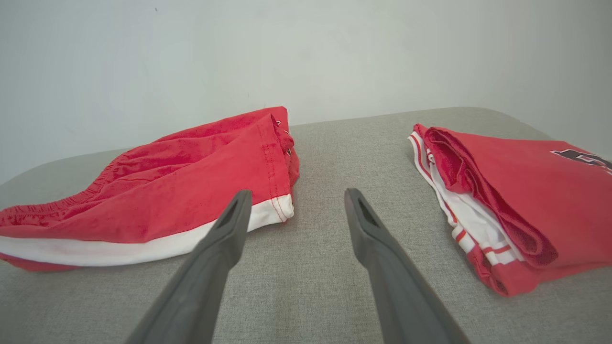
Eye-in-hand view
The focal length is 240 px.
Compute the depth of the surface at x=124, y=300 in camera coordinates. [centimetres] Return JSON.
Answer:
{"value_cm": 18.9}
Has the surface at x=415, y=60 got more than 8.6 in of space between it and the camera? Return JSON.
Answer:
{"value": true}
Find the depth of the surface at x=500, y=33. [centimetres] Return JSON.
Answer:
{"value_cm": 49.2}
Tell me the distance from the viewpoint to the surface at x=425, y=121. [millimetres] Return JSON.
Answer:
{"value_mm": 394}
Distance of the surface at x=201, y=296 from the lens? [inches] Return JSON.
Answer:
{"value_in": 2.5}
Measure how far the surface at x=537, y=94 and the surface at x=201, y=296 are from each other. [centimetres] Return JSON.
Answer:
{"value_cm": 83.8}
